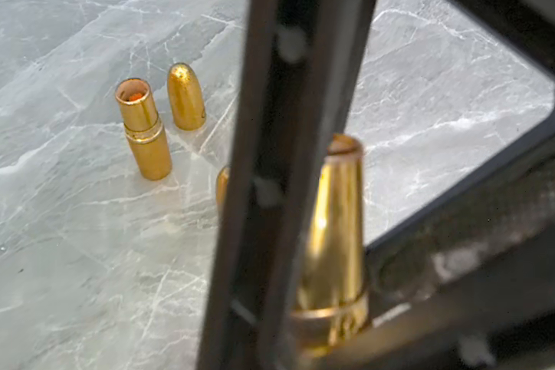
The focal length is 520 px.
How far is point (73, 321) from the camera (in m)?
0.240
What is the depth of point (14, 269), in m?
0.253
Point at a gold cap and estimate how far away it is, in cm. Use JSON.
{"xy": [185, 97], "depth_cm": 29.0}
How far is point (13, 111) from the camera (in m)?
0.308
